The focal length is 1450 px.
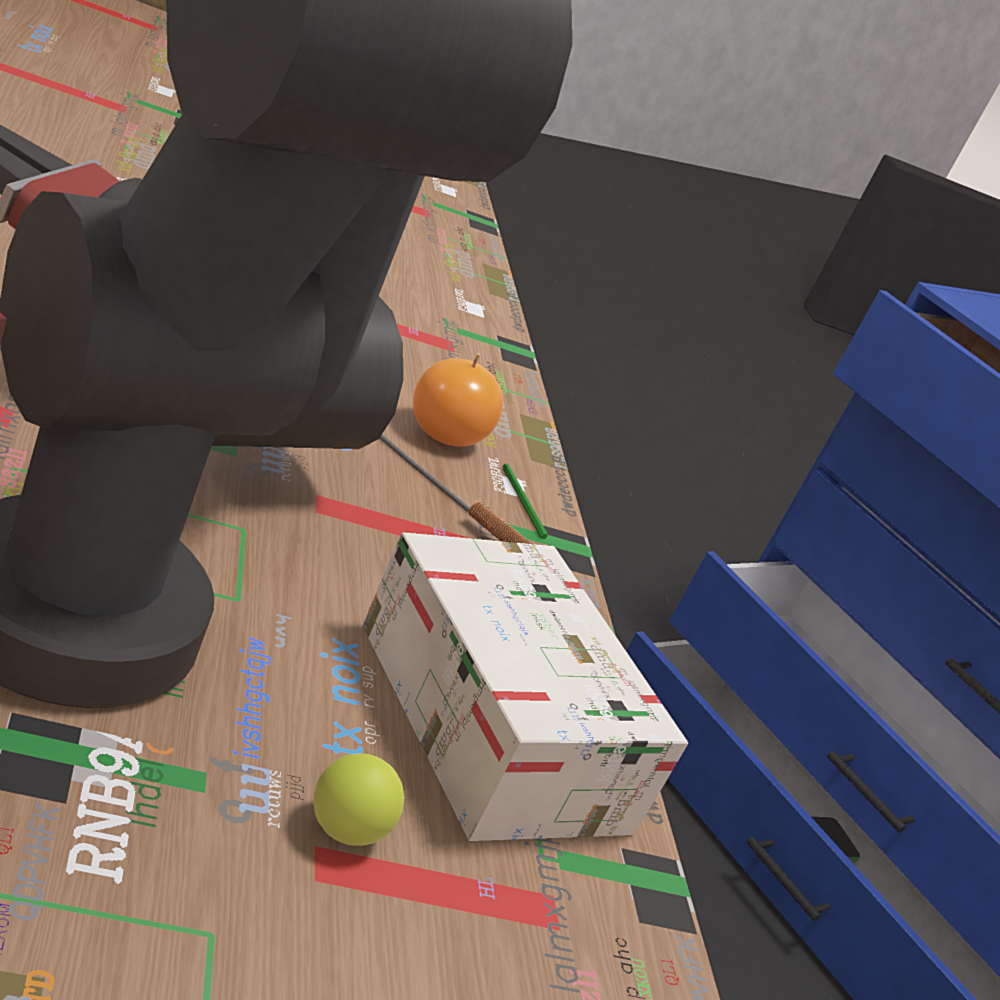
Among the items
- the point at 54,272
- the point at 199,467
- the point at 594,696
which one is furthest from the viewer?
the point at 594,696

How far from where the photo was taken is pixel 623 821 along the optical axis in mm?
716

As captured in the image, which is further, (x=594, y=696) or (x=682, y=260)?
(x=682, y=260)

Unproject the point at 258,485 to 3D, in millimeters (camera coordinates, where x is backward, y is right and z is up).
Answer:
(-868, -144, 9)

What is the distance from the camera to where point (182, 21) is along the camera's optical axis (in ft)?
1.619

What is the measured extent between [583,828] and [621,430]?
2071 millimetres

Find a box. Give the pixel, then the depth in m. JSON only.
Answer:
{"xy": [519, 690], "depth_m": 0.679}

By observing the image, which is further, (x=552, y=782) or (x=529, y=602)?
(x=529, y=602)

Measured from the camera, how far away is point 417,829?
26.37 inches

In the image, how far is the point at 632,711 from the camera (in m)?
0.701

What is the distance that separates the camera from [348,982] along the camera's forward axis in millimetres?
579

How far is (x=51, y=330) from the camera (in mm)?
580

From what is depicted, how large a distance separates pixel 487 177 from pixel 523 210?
10.537ft

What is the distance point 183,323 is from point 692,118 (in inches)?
172.11

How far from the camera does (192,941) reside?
1.859 ft

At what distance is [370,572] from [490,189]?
3.003m

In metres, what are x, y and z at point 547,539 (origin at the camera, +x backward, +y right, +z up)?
(-0.951, 0.031, -0.026)

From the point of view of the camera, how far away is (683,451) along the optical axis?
2.779m
